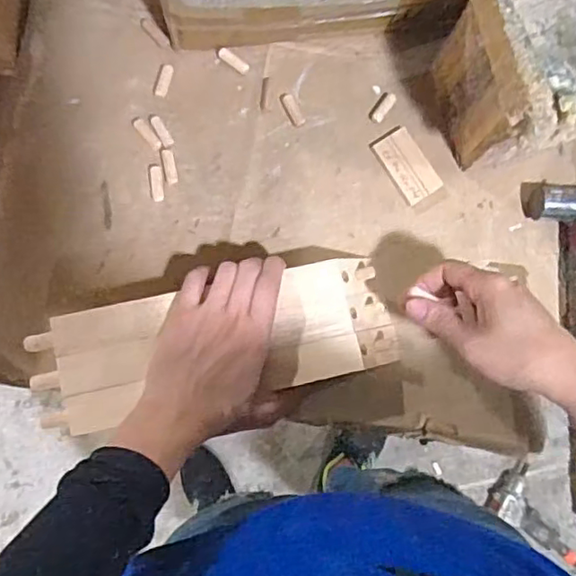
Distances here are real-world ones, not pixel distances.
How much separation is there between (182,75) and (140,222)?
0.14m

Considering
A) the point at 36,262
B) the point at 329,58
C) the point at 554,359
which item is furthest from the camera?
the point at 329,58

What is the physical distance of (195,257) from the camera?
53.2 cm

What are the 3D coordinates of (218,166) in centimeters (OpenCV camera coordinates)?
(-6.2, -10.8, 53.8)

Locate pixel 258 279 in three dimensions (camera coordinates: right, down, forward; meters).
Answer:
(-0.022, -0.007, 0.467)

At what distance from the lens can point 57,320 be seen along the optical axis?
466 mm

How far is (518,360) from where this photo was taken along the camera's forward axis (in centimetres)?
38.6

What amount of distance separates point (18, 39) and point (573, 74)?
1.478ft

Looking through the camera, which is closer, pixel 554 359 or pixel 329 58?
pixel 554 359

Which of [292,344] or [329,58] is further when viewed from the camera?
[329,58]

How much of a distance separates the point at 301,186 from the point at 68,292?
8.69 inches

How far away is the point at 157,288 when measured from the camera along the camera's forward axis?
525 millimetres

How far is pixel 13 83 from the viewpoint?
523mm

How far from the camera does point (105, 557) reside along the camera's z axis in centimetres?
34.4

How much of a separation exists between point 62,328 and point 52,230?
0.318 feet

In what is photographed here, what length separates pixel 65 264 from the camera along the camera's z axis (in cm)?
51.3

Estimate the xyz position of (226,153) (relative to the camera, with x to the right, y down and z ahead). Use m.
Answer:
(-0.055, -0.119, 0.541)

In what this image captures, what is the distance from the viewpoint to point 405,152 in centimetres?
54.9

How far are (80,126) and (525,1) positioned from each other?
36.8 cm

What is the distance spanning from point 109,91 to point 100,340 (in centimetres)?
22.8

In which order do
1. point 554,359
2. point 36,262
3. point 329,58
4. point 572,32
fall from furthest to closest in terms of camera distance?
point 329,58 → point 36,262 → point 572,32 → point 554,359

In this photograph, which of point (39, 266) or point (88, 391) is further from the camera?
point (39, 266)

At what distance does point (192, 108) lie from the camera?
0.54 meters
